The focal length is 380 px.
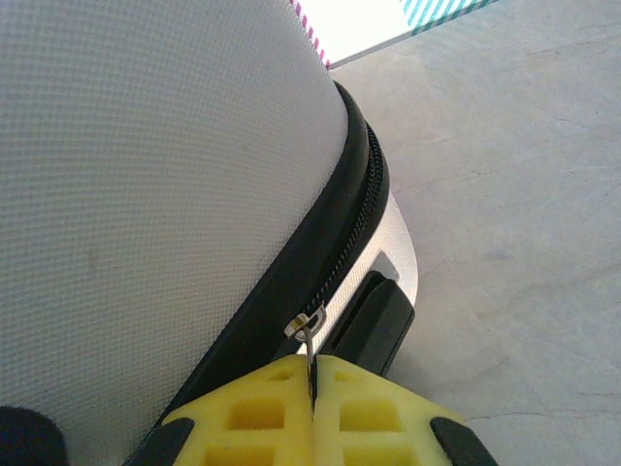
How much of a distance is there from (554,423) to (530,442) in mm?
12

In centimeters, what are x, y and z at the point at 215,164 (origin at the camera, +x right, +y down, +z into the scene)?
(-1.9, -1.4, 7.9)

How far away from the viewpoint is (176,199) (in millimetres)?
74

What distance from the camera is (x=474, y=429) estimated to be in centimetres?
15.6

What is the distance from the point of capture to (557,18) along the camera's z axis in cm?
27.0

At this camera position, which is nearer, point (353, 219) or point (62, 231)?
point (62, 231)

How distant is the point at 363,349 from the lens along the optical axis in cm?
12.2

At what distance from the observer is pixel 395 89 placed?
12.72 inches

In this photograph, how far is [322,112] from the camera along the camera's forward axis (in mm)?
102

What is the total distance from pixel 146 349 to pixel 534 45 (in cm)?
31.4

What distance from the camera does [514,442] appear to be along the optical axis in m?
0.147

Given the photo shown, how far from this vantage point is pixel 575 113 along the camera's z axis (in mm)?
218

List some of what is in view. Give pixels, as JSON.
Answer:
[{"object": "black zipper band", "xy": [364, 184]}]

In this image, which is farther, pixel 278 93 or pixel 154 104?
pixel 278 93

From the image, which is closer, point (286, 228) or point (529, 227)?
point (286, 228)

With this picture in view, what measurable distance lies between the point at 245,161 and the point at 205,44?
0.024 metres

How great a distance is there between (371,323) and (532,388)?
8.4 centimetres

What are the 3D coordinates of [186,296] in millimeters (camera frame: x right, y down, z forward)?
(-25, 13, 79)
